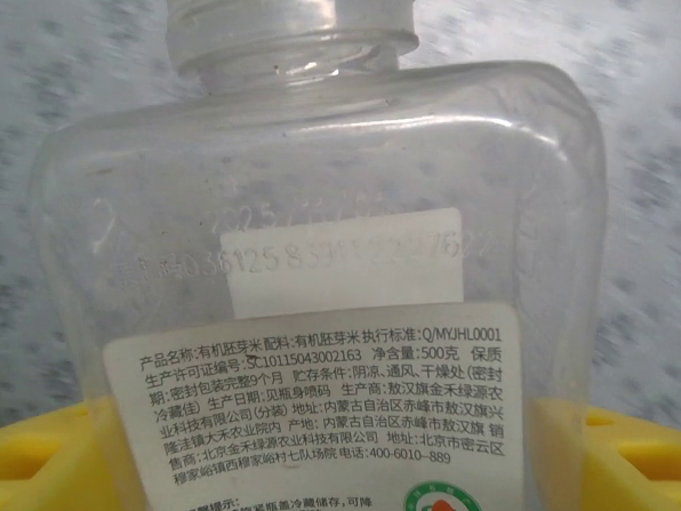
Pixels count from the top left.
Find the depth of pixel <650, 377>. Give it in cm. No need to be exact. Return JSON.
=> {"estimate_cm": 36}
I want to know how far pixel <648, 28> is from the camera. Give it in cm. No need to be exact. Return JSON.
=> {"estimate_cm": 30}
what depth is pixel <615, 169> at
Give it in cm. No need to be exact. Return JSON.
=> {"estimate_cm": 33}
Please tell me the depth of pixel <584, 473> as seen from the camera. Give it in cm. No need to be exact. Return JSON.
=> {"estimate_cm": 7}
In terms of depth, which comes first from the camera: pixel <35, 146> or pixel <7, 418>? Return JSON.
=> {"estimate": "pixel <35, 146>"}
